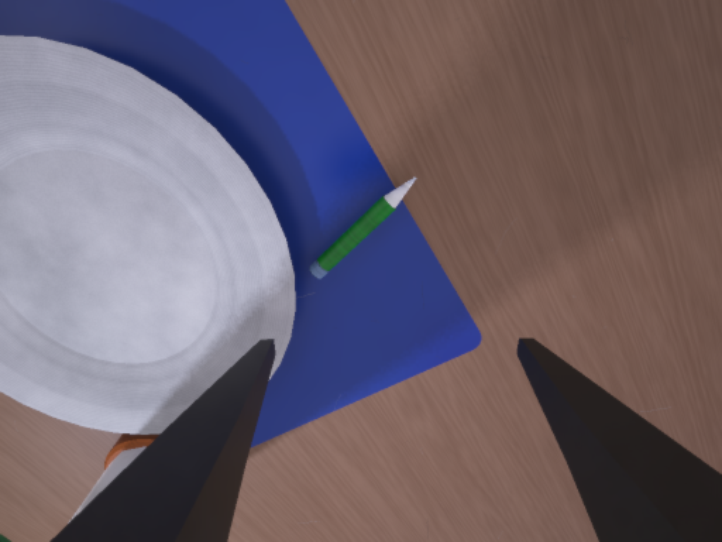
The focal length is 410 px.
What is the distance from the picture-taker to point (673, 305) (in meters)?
0.261

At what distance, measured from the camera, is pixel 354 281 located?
26.5cm

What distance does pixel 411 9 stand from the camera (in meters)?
0.198

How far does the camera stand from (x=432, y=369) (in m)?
0.293

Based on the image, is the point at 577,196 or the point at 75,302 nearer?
the point at 577,196

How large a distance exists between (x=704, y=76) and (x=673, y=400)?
21.7cm

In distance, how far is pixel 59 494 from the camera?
377 millimetres

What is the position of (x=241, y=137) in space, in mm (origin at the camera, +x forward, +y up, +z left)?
(229, 75, 67)

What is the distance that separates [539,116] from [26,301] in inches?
13.68

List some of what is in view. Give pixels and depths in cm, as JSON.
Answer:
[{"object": "pen", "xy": [358, 230], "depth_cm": 23.8}, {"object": "plate", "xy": [124, 244], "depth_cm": 25.7}]

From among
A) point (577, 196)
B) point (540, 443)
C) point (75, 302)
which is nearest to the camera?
point (577, 196)

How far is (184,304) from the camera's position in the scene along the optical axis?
0.899 feet

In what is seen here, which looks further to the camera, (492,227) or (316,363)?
(316,363)

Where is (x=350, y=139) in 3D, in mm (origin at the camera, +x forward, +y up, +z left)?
(226, 73, 6)

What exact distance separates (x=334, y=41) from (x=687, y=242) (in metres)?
0.233

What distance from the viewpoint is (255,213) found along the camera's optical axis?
0.756 ft

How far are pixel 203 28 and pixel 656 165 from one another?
252mm

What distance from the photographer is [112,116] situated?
216 millimetres
